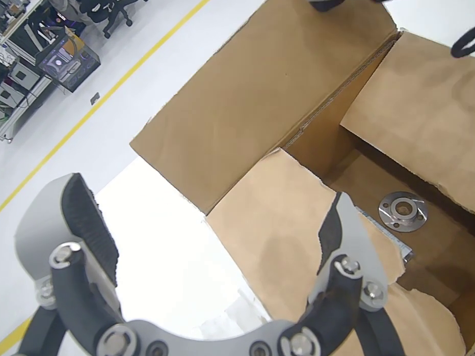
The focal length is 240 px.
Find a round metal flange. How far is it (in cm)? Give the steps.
Location: (402, 210)
Endpoints: (403, 191), (403, 233)
Span in pixels = 233 - 191 = 42 px
Actual span ≈ 5.5 cm
Distance from the camera = focal length · actual span / span in pixels = 240 · 5.5 / 42 = 31.4 cm
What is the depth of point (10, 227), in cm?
217.2
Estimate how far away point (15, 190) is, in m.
2.409
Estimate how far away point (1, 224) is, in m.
2.289
